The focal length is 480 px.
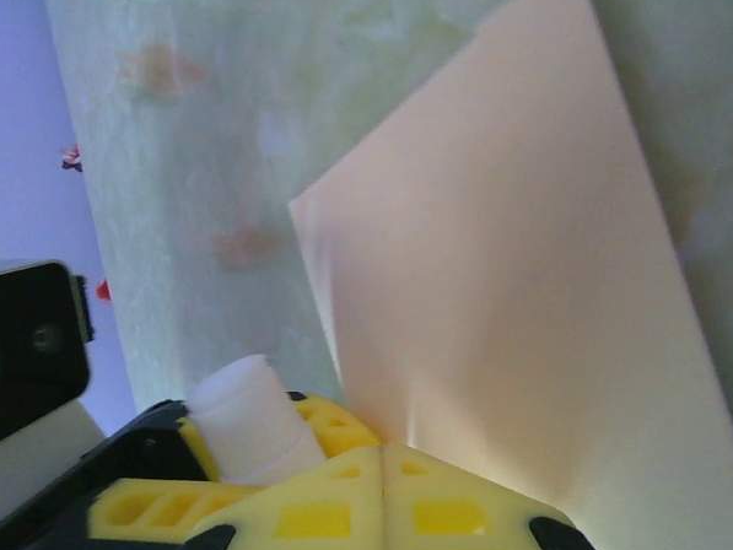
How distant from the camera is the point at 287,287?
17.5 centimetres

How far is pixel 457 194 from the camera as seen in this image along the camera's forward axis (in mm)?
100

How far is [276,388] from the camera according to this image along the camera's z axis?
11.9 centimetres

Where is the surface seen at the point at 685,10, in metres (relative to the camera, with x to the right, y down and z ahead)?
(0.042, -0.035, 0.062)

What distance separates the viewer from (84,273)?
632 mm

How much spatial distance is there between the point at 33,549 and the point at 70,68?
503 millimetres

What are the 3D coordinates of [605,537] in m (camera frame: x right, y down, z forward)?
(0.043, 0.047, 0.084)

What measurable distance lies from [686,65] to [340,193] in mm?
88

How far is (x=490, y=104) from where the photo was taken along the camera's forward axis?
0.090 metres

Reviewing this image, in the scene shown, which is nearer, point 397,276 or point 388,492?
point 388,492

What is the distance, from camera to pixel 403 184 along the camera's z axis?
11.3 centimetres

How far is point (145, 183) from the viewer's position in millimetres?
316

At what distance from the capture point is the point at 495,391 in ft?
0.329

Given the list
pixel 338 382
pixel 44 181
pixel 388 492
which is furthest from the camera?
pixel 44 181

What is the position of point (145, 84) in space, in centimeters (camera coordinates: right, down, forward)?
(-12.6, -10.9, 27.4)

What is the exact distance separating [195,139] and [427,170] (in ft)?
0.509

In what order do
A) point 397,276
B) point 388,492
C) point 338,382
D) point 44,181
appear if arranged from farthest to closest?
point 44,181
point 338,382
point 397,276
point 388,492

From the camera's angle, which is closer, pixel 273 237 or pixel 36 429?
pixel 36 429

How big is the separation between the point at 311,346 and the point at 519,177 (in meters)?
0.105

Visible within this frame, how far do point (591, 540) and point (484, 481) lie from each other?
0.032m

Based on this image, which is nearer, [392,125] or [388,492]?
[388,492]

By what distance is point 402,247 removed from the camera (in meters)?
0.118

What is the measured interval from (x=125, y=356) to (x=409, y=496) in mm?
560
